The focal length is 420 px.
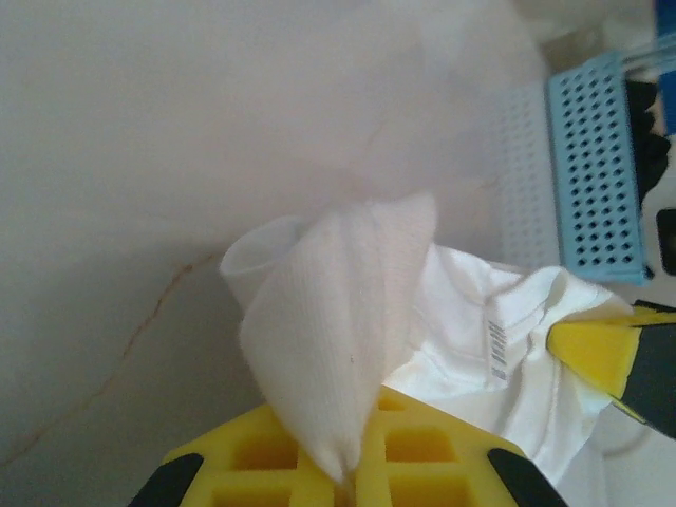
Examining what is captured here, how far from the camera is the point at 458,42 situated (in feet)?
0.962

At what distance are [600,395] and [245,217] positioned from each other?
0.196 metres

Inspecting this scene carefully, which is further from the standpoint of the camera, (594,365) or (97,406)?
(594,365)

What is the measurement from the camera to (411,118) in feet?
0.723

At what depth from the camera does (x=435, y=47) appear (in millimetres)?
258

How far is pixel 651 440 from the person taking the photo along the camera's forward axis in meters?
0.638

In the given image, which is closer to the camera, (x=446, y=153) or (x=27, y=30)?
(x=27, y=30)

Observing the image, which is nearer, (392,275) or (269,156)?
(392,275)

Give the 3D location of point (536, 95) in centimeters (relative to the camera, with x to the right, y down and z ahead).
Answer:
(23.7, -18.9, 49.5)

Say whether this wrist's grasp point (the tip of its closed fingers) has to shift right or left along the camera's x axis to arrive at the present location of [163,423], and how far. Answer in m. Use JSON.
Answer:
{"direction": "left", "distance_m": 0.044}

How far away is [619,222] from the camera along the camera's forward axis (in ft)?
1.568

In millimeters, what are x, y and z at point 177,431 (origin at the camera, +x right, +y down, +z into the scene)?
(-39, 44, 101)

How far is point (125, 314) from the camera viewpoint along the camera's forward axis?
0.309ft

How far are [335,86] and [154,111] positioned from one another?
84 millimetres

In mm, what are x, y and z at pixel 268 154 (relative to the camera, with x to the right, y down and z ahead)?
(-23, -32, 135)

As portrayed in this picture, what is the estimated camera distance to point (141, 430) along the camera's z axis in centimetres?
9.4

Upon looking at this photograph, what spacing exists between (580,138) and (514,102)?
0.541 feet

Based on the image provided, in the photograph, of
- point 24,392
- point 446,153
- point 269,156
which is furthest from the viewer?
point 446,153

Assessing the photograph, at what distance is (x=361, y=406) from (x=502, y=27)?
1.431 feet

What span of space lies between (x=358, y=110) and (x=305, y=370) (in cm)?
14.2

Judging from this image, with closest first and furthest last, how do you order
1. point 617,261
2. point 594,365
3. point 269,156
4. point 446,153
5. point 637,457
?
point 269,156 → point 594,365 → point 446,153 → point 617,261 → point 637,457

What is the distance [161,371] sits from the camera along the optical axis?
0.100m

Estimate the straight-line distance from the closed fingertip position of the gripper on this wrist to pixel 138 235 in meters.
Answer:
0.063

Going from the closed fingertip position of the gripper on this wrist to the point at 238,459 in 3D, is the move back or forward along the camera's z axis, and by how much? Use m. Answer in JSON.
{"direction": "back", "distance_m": 0.028}

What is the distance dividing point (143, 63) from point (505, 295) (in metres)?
0.161

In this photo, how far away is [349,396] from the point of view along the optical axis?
2.55 inches

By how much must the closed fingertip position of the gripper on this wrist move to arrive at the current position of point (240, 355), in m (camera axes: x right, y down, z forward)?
(-0.030, -0.006, 0.025)
